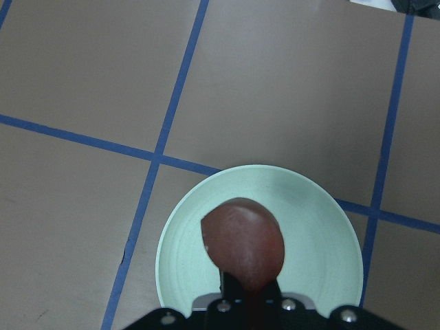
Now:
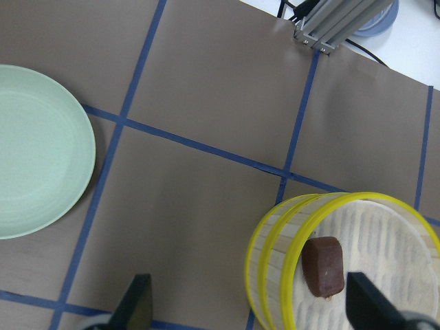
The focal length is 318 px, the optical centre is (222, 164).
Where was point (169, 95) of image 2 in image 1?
[428, 174]
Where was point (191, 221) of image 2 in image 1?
out of view
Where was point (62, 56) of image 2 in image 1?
[296, 140]
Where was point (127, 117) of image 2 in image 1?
[380, 207]
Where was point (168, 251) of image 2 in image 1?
out of view
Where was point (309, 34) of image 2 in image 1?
out of view
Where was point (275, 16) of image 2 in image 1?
out of view
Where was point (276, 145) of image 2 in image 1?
out of view
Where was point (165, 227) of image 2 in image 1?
out of view
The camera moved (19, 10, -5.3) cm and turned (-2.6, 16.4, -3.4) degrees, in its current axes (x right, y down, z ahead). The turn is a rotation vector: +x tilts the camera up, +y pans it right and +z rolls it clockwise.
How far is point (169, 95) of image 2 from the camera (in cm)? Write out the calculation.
In image 1: (428, 174)
Lens distortion: small
Without the rotation = (428, 174) rotated by (2.6, -16.4, 3.4) degrees = (316, 167)
Parallax in x = 316 − 169 = 147 px
Pixels from centre = 316 − 222 = 94 px
Depth = (focal length × move right − pixels from centre × move ahead) / parallax = (318 × 19 − 94 × (-5.3)) / 147 = (6042 − (-498.2)) / 147 = 6540.2 / 147 = 44.5 cm
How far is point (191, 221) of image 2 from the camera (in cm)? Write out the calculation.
In image 1: out of view, so can't triangulate
Estimated depth ≈ 43.1 cm
